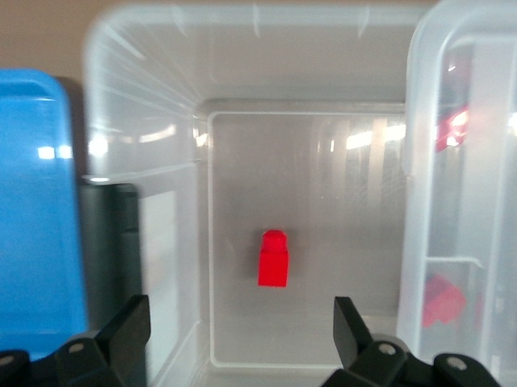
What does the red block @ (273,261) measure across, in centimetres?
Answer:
3.0cm, roughly.
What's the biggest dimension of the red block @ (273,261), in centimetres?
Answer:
It's about 5.9cm long.
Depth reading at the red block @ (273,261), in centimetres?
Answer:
Roughly 32.8cm from the viewpoint.
